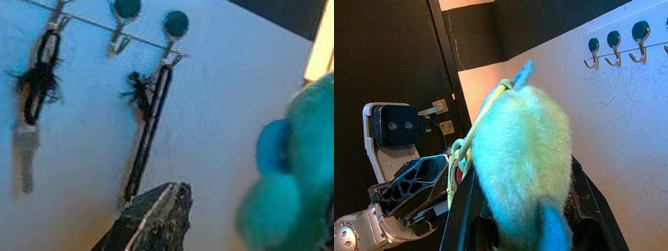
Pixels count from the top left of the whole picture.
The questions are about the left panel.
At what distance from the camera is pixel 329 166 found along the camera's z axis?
0.460 ft

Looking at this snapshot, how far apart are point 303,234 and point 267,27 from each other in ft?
0.910

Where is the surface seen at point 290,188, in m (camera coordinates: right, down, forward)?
(0.040, 0.020, 0.143)

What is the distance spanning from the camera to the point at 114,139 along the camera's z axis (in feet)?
1.048

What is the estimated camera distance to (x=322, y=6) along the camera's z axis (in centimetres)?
42.5

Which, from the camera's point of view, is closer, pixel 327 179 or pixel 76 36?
pixel 327 179

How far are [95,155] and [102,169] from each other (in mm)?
12

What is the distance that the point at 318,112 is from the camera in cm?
14.6

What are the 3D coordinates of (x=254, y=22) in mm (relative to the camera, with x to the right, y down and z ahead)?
(75, -87, 379)

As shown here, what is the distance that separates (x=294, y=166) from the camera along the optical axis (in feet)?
0.477

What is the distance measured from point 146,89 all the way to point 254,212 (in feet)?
0.628

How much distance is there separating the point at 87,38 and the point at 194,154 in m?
0.127

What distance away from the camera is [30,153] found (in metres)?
0.286

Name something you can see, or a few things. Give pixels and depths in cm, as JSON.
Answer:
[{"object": "black strap", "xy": [146, 130], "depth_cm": 32.5}, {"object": "key", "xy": [26, 155], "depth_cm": 28.4}, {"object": "plush", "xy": [331, 188], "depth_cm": 13.9}]

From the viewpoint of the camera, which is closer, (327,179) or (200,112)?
(327,179)

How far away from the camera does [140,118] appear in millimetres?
329

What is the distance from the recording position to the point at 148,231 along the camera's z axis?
91 millimetres
